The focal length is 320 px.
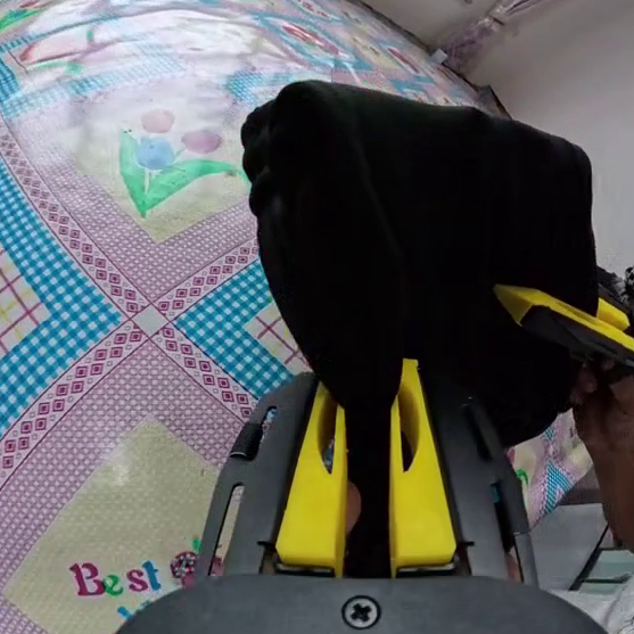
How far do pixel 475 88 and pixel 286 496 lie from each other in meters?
2.077

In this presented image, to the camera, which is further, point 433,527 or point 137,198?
point 137,198

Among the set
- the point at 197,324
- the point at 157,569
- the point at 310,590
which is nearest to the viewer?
the point at 310,590

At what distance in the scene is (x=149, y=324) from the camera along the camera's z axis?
8.71 inches

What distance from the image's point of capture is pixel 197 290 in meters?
0.250

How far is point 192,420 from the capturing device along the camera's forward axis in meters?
0.208

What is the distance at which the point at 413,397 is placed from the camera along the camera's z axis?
0.095 m

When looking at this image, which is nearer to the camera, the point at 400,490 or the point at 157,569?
the point at 400,490

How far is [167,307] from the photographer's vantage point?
23.3 cm

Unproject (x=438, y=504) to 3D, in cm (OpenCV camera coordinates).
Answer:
(2.8, 4.3, 6.2)

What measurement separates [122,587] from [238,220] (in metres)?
0.305

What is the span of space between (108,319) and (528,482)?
1.833 feet

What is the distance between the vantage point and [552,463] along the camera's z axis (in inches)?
16.93

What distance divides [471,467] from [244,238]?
0.270 meters

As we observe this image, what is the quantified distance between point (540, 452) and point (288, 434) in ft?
1.758

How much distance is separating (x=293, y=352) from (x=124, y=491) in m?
0.165

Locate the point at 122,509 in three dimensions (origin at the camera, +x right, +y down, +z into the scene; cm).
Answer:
(-13.0, 11.4, 16.1)

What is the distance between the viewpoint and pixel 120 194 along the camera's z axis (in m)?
0.249

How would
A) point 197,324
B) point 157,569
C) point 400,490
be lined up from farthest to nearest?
point 197,324 → point 157,569 → point 400,490

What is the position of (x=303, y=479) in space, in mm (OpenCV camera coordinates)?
(-4, 40, 74)

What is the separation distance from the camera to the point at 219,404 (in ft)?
0.728

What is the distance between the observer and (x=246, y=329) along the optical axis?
255 mm

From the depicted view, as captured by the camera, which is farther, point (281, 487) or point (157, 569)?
point (157, 569)
